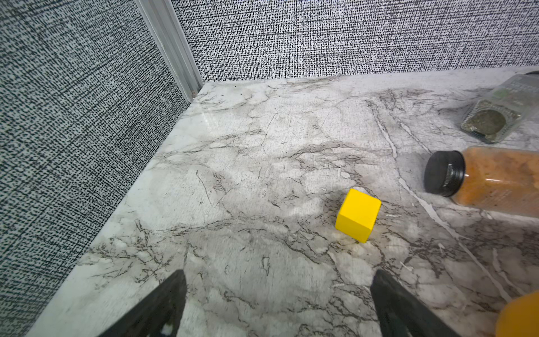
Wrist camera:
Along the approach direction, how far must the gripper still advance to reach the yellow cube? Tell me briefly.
It's 7.2 cm.
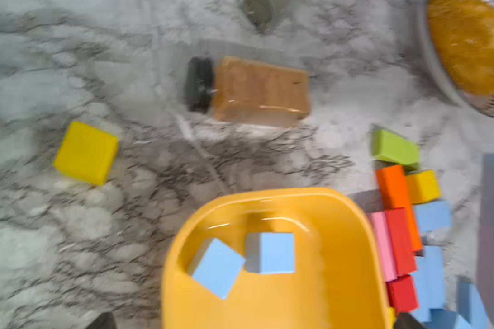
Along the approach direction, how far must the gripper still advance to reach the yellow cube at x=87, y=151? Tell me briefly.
It's 11.4 cm.
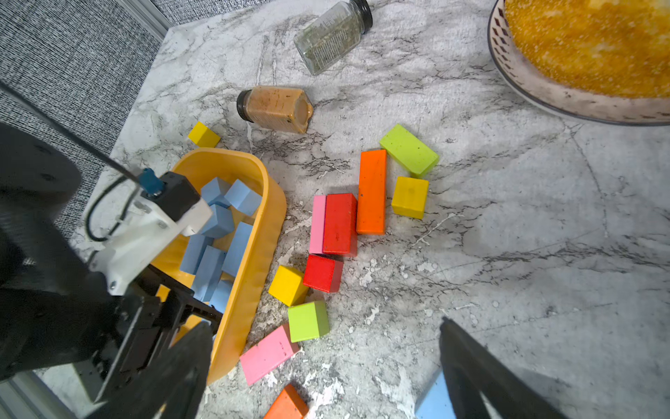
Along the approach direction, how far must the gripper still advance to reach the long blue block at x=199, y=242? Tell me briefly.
It's 20.5 cm.
